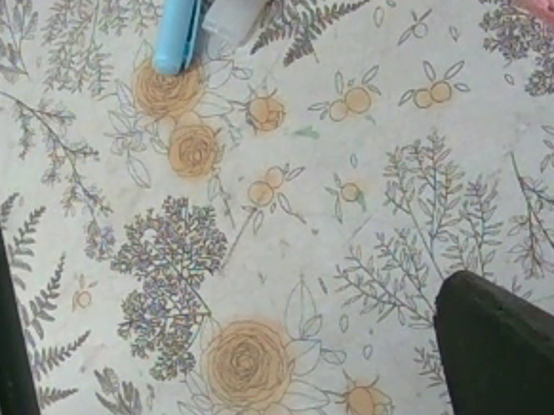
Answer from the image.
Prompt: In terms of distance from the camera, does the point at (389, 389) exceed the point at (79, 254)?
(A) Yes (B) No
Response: B

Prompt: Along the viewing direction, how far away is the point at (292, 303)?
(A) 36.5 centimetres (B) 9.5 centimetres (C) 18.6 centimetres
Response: A

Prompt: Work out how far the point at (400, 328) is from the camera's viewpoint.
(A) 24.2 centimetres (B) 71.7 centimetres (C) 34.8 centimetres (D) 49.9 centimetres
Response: C

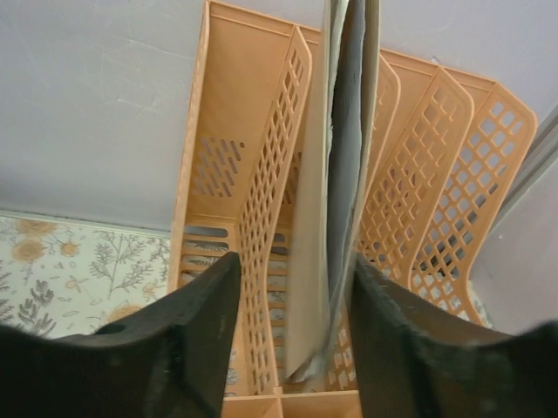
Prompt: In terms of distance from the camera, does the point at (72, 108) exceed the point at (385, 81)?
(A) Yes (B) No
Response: A

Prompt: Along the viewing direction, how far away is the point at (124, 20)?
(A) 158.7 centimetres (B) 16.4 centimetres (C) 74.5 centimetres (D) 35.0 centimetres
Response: D

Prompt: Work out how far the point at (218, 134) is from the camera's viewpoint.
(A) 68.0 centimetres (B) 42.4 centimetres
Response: B

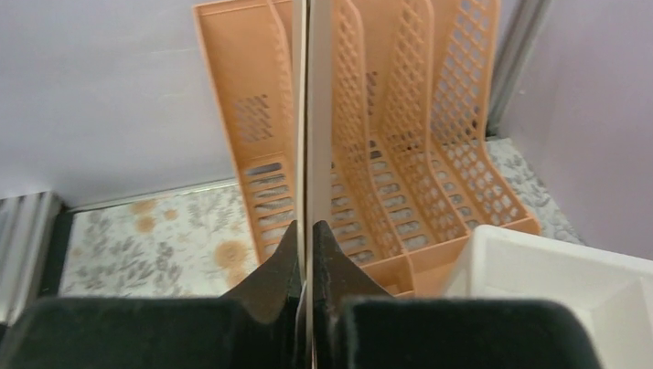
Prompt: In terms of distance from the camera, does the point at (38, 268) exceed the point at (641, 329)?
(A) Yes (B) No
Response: A

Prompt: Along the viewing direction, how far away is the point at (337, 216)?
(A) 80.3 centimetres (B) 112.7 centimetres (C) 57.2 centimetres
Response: C

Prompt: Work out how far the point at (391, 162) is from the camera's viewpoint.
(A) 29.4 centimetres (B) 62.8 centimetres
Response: B

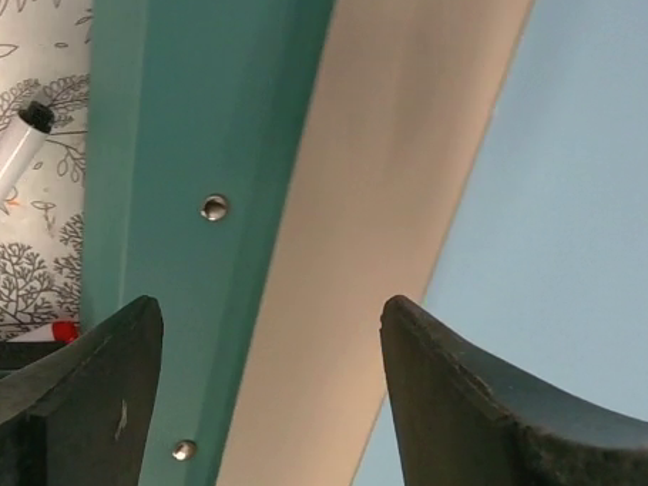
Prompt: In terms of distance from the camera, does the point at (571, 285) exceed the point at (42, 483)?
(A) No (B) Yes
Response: B

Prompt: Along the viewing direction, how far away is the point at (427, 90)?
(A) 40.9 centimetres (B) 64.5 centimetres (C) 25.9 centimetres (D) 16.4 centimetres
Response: D

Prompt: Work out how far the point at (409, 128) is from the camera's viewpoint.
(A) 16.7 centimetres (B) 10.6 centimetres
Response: A

